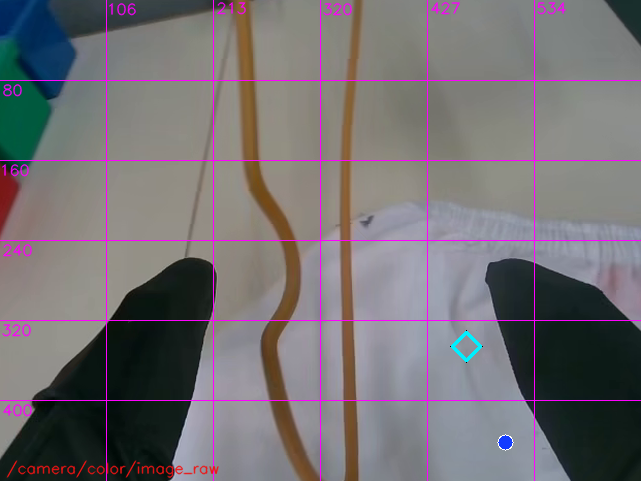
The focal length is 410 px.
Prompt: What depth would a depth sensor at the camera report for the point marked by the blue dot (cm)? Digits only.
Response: 19.7

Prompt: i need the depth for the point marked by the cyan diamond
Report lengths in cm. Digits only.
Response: 22.4

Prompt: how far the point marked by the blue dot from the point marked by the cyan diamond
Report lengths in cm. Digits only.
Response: 5.0

